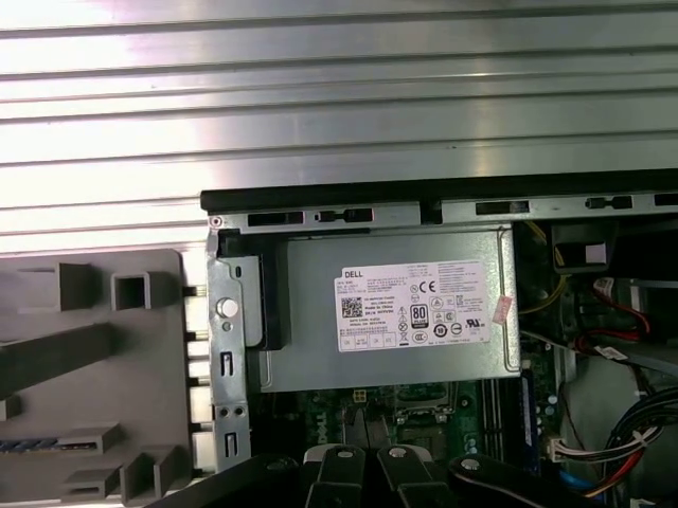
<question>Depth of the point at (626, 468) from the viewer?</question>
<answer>12.0 in.</answer>
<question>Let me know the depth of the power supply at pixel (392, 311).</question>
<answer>8.4 in.</answer>
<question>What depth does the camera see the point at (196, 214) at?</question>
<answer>14.7 in.</answer>
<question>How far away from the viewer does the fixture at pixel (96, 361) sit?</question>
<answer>13.6 in.</answer>
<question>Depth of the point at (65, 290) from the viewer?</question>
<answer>13.0 in.</answer>
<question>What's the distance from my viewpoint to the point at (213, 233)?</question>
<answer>8.1 in.</answer>
